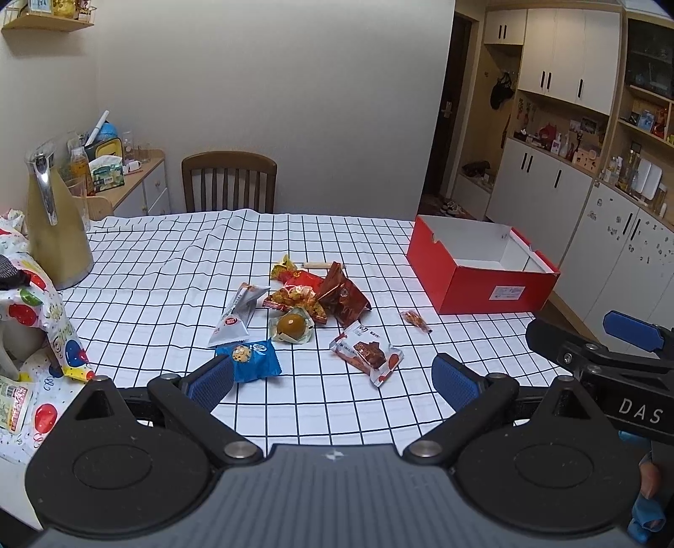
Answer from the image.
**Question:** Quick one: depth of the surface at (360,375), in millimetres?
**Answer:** roughly 439 millimetres

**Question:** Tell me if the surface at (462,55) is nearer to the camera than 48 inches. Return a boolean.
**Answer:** false

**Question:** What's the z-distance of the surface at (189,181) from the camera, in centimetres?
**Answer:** roughly 129.3 centimetres

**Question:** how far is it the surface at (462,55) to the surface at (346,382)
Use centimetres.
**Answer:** roughly 354.3 centimetres

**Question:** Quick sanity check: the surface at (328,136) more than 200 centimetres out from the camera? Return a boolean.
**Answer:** false

